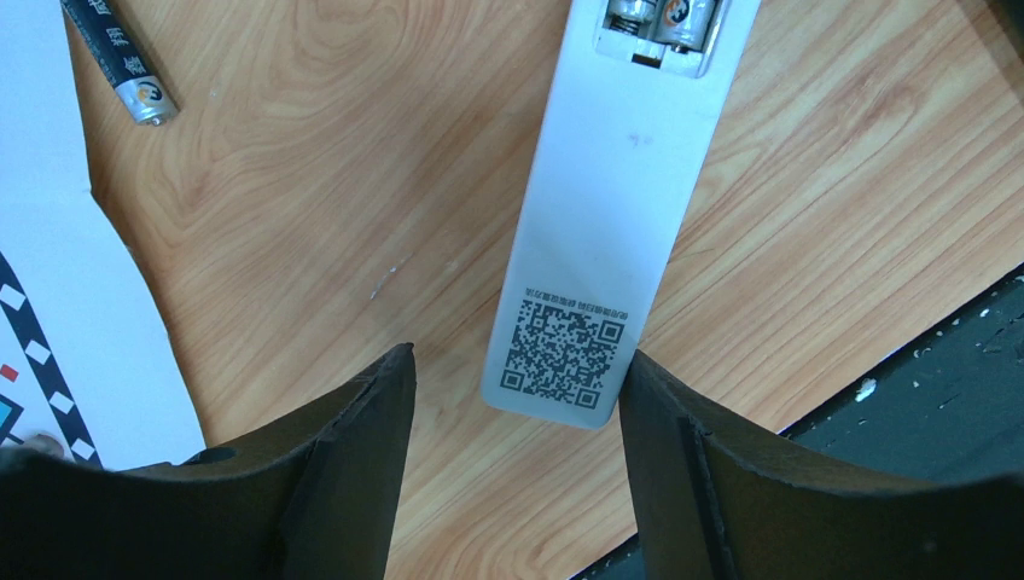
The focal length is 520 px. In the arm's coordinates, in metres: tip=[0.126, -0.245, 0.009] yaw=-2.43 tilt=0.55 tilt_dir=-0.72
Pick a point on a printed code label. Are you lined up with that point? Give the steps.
Printed code label: at (566, 338)
Where the gripper would land: (516, 355)
Error right in the image ≈ 0.014 m
Error up in the image ≈ 0.014 m
Image right, in the arm's axes = (cos(yaw), sin(yaw)) = (cos(-2.43), sin(-2.43)) = (-0.757, -0.653)
Image up, in the arm's axes = (-sin(yaw), cos(yaw)) = (0.653, -0.757)
Move = error right * image right + error up * image up = 0.014 * (-0.757, -0.653) + 0.014 * (0.653, -0.757) = (-0.001, -0.020) m
Target = tip + move = (0.126, -0.245) + (-0.001, -0.020) = (0.125, -0.265) m
Length of the move = sqrt((-0.001)^2 + (-0.020)^2) = 0.02002 m
Lined up (within 0.02 m)? 0.02002 >= 0.02, so no
